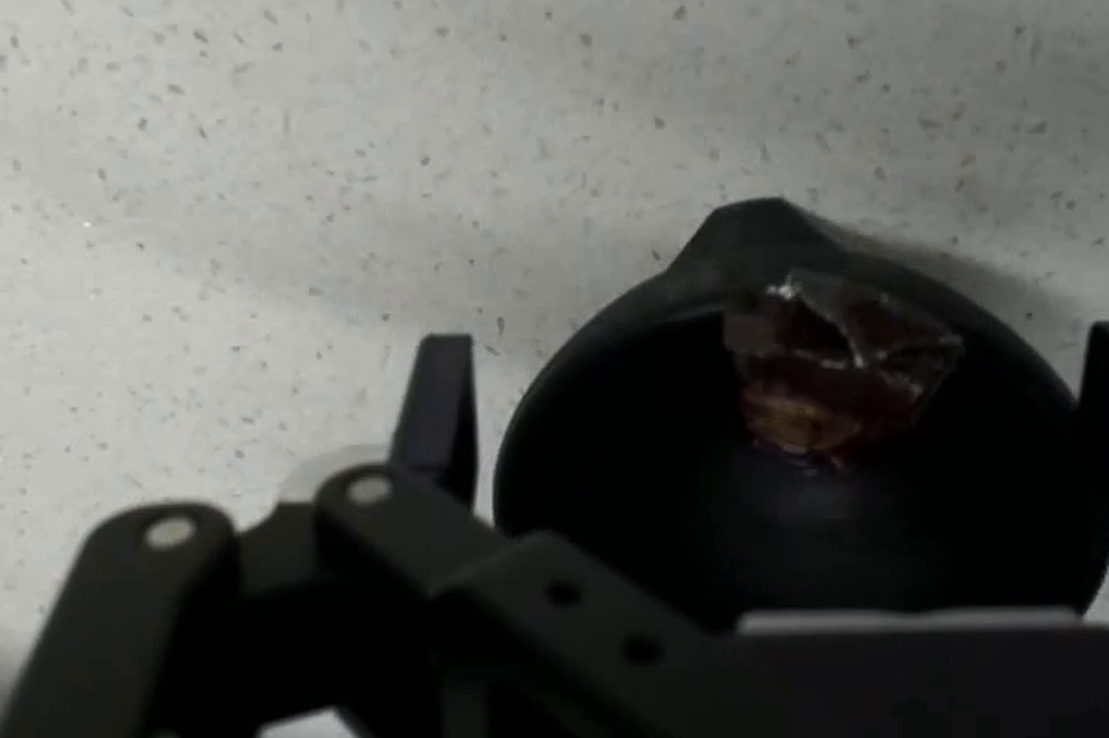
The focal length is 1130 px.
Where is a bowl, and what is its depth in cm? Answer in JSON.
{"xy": [649, 476], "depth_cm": 25.3}
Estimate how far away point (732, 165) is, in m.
0.25
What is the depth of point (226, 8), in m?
0.25
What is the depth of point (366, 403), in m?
0.31
